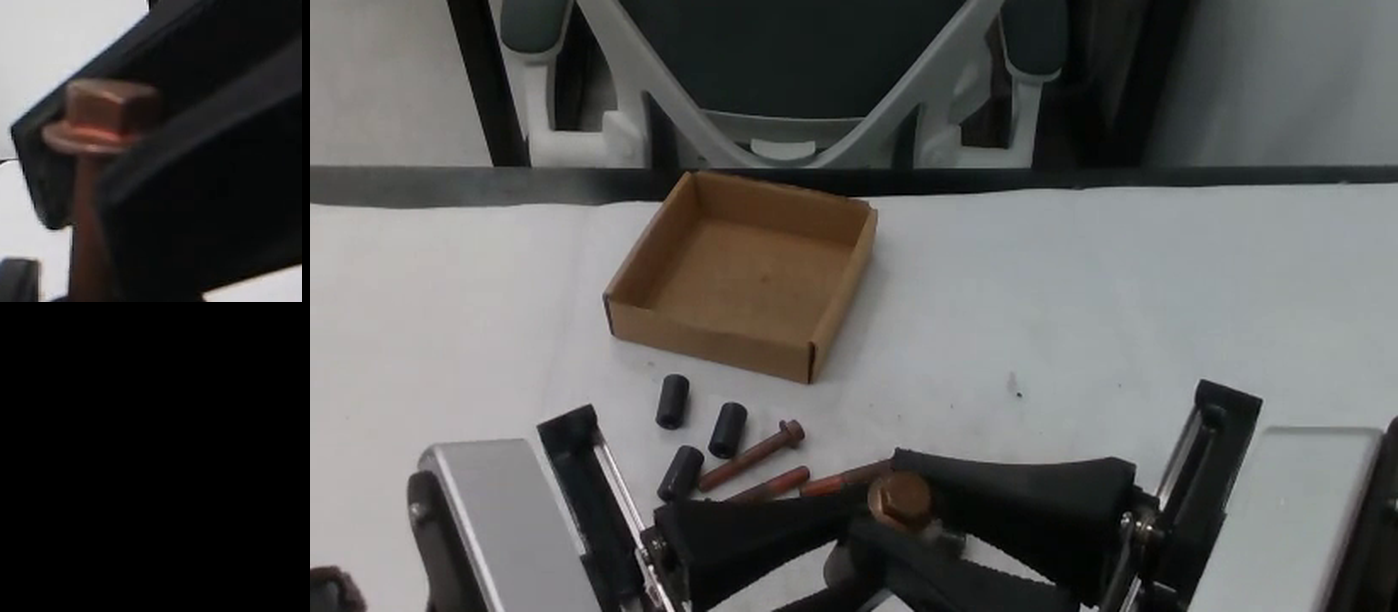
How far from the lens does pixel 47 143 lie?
0.12 metres

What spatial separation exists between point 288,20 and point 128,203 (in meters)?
0.06

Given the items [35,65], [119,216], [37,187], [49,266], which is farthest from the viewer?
[35,65]

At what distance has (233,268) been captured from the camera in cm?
10.8

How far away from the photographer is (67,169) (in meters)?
0.12

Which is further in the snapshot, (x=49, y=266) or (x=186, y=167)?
(x=49, y=266)

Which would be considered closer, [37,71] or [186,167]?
[186,167]

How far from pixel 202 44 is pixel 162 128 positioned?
0.111 feet

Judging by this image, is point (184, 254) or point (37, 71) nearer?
point (184, 254)

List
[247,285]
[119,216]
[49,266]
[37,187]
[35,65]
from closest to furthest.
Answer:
[119,216]
[37,187]
[247,285]
[49,266]
[35,65]

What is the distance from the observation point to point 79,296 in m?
0.11

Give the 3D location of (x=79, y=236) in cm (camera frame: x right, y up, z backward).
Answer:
(-1.1, -1.3, -10.7)

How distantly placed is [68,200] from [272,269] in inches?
1.38

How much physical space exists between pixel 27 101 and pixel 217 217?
30.71 inches

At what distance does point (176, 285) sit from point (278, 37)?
5.9 centimetres

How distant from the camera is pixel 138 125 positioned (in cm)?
10.8

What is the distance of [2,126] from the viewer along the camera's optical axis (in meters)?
0.91

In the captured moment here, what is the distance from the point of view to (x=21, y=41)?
828 millimetres

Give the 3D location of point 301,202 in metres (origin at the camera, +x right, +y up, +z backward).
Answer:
(0.023, -0.008, -0.111)

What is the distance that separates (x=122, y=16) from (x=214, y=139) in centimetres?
68.5

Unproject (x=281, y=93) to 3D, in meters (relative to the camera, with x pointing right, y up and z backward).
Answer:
(0.018, 0.008, -0.100)

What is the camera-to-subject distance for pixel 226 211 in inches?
4.07

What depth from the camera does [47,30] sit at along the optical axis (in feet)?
2.65
